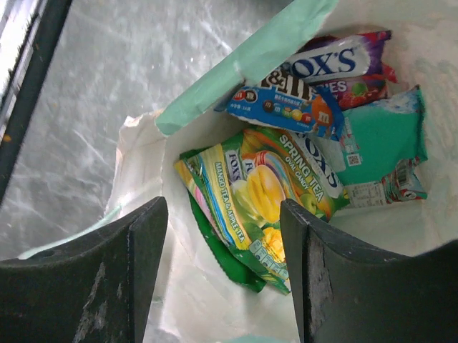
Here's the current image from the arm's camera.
the yellow-green snack packet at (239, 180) depth - 23.5 centimeters
the yellow-green snack packet left/right from fingers - right by 0.7 centimeters
